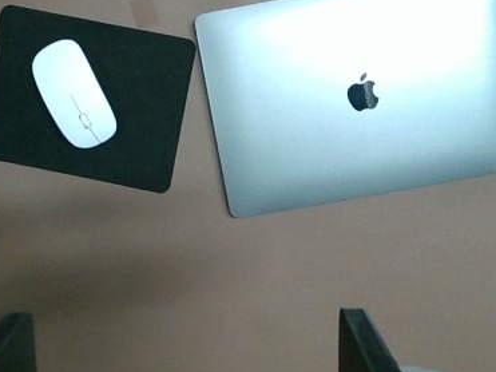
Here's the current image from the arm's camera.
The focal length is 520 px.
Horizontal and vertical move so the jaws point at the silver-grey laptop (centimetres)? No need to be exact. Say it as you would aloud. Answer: Right by fourteen centimetres, then up by six centimetres.
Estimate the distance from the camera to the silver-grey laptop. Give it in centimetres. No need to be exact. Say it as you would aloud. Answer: Fifty-two centimetres.
